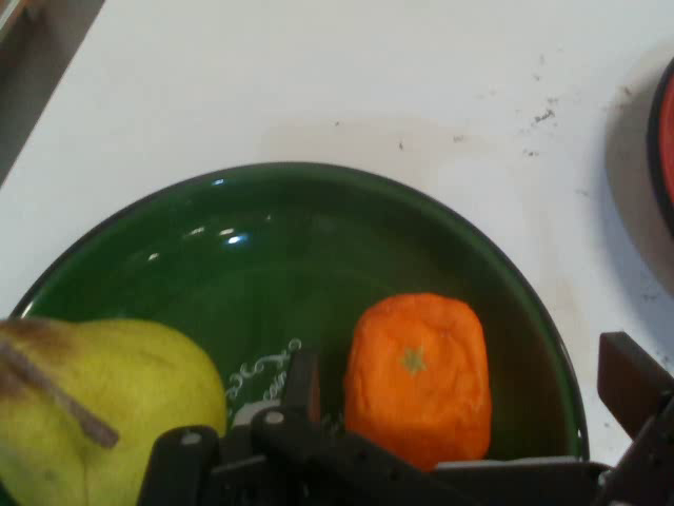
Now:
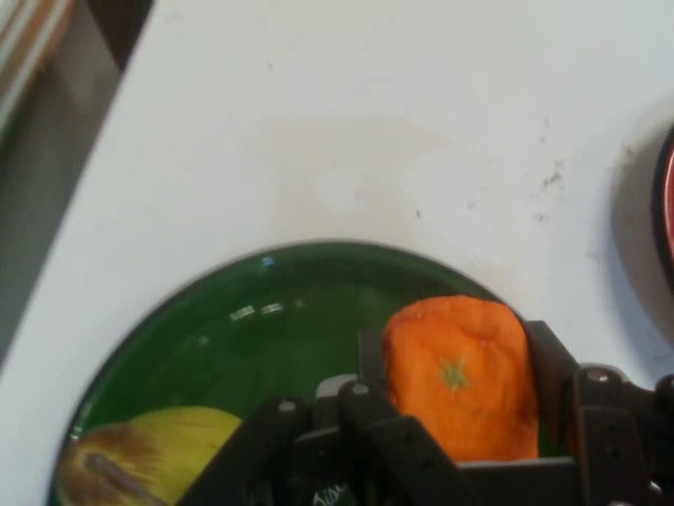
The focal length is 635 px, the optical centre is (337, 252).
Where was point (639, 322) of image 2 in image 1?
[630, 261]
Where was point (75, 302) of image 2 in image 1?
[25, 220]
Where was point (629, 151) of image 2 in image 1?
[626, 91]
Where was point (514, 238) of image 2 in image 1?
[500, 173]
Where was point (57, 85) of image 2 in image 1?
[42, 36]
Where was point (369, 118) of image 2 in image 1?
[352, 49]
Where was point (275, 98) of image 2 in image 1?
[254, 25]
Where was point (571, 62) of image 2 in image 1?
[569, 1]
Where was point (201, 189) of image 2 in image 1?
[169, 112]
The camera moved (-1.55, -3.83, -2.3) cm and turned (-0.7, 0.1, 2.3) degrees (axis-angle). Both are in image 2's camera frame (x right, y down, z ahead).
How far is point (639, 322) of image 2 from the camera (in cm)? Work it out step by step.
Match in image 1: (630, 261)
Lens distortion: small
Corrected for the turn = (630, 261) rotated by (0.7, -0.1, -2.3) degrees = (629, 242)
Parallax in y = 242 - 322 = -80 px
Pixels from centre = 242 - 252 = -10 px
Depth = (focal length × move down - pixels from centre × move ahead) / parallax = (635 × (-3.83) - (-10) × (-2.3)) / (-80) = (-2432.05 - 23) / (-80) = -2455.05 / (-80) = 30.7 cm
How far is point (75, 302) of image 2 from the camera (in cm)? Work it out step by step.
Match in image 1: (25, 220)
Lens distortion: small
Corrected for the turn = (25, 220) rotated by (0.7, -0.1, -2.3) degrees = (22, 225)
Parallax in y = 225 - 302 = -77 px
Pixels from centre = 225 - 252 = -27 px
Depth = (focal length × move down - pixels from centre × move ahead) / parallax = (635 × (-3.83) - (-27) × (-2.3)) / (-77) = (-2432.05 - 62.1) / (-77) = -2494.15 / (-77) = 32.4 cm
